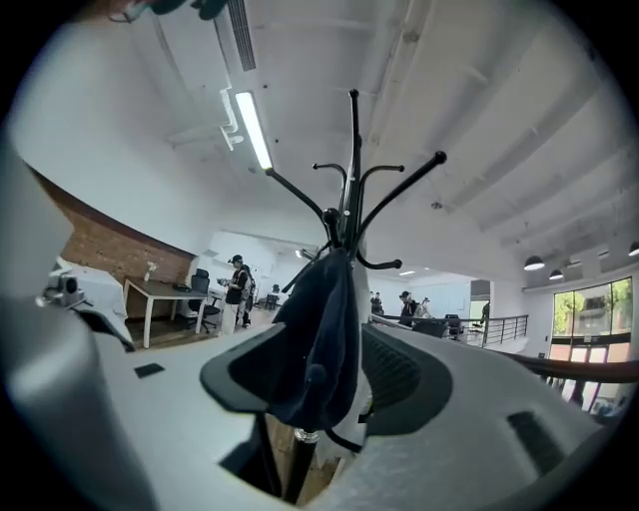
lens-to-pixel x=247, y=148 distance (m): 2.1
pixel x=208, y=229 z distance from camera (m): 2.9
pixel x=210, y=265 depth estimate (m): 3.0
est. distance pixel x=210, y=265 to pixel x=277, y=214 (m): 2.0
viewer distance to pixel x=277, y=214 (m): 3.2
